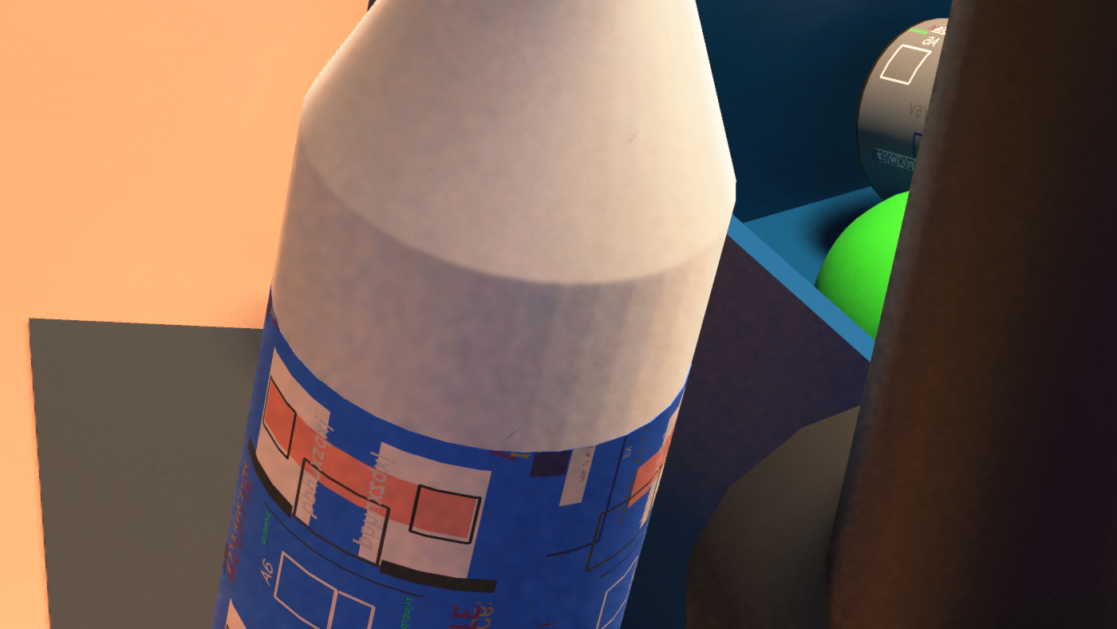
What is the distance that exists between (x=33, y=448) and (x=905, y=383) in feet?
1.167

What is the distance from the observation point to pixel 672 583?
70.9 centimetres

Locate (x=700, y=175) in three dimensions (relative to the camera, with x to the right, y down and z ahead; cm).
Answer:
(2.4, -2.3, 53.7)

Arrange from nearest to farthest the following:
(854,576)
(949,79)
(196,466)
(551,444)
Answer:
1. (949,79)
2. (854,576)
3. (551,444)
4. (196,466)

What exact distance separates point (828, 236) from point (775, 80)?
54mm

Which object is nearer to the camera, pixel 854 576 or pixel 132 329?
pixel 854 576

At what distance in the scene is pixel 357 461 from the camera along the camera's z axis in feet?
1.814

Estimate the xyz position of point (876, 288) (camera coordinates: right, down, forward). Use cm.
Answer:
(7.7, -0.6, 77.9)

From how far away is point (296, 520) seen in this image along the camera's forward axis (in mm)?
569

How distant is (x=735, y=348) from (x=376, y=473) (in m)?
0.139

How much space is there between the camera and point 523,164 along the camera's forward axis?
1.704 feet

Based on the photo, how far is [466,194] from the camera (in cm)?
52.1

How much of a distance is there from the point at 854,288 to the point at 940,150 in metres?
0.357

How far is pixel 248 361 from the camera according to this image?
79.7cm

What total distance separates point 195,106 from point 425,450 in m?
0.357

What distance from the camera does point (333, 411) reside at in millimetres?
551

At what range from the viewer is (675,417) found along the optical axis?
1.881 ft

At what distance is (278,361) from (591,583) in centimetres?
6.9

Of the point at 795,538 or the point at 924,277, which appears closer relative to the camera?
the point at 924,277

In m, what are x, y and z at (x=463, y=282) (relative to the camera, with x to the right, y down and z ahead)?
(-0.015, -0.005, 0.525)

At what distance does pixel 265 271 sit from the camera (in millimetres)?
831

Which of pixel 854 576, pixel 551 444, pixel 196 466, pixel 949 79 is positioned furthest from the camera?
pixel 196 466
